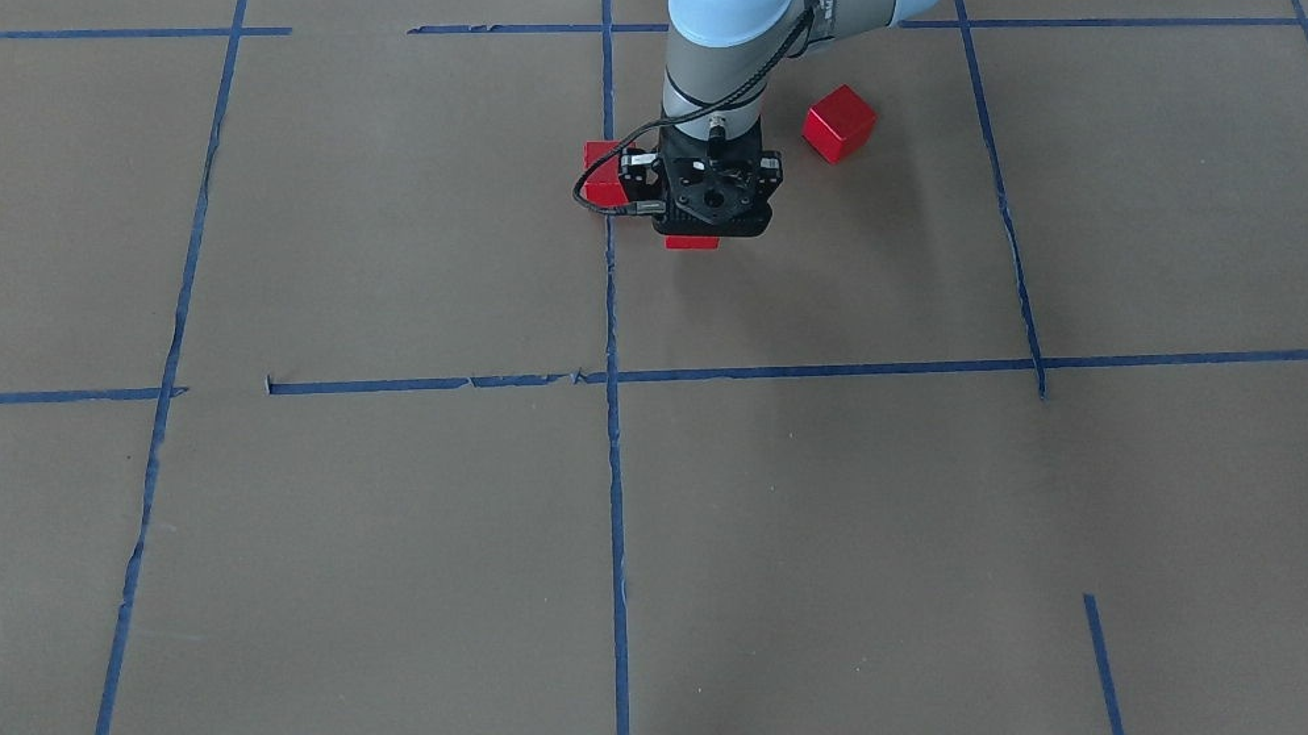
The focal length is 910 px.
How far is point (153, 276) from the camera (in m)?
0.853
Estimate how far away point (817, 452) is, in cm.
81.3
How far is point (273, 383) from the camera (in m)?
0.817
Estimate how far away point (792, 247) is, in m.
0.895
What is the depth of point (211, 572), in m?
0.752
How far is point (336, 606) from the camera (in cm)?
74.8
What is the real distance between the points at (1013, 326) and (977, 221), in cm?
11.4
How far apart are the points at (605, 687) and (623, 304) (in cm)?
33.2
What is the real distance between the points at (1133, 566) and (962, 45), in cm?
55.9
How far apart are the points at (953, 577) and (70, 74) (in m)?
0.996
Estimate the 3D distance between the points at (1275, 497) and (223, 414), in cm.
94.4
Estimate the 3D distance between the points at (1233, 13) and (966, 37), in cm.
32.1
